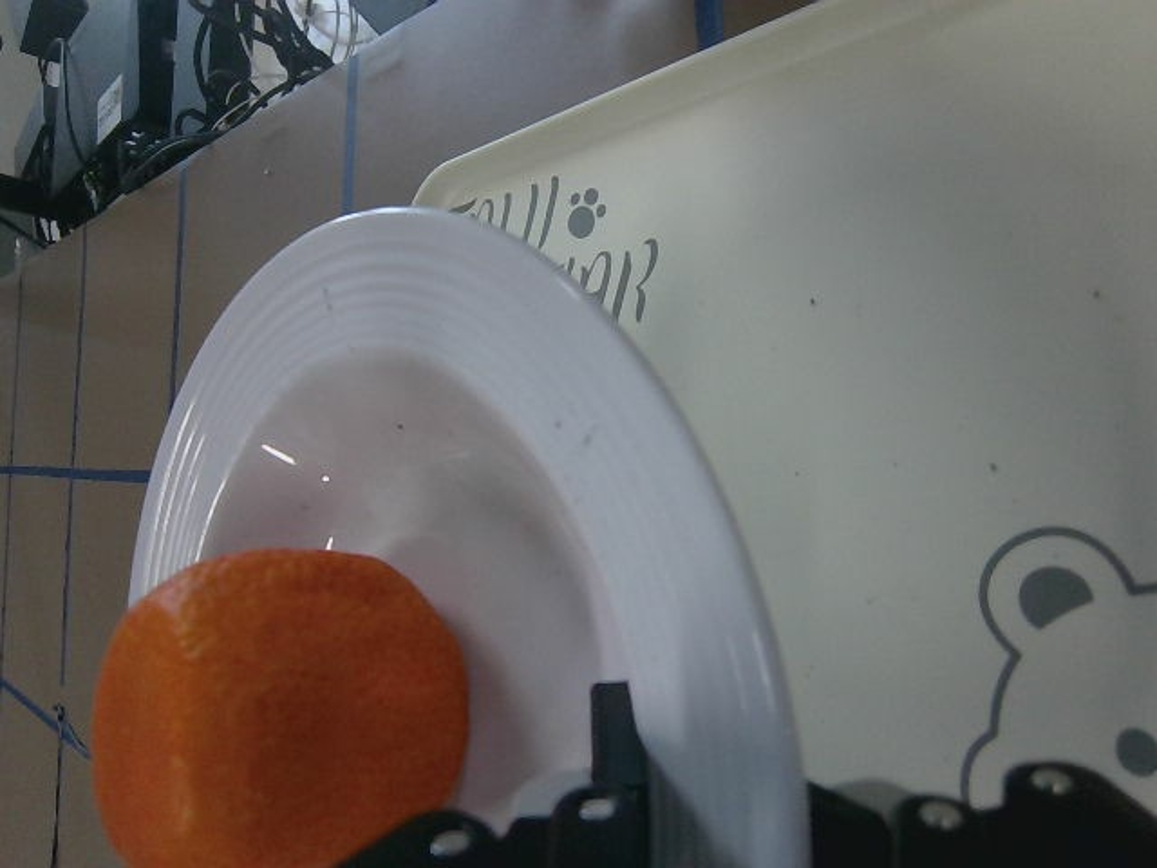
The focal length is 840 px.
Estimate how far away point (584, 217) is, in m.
0.329
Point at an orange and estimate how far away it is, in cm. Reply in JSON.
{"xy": [279, 709], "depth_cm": 16.9}
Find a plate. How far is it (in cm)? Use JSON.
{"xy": [411, 396], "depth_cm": 17.5}
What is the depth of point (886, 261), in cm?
24.3
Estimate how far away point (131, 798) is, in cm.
16.8
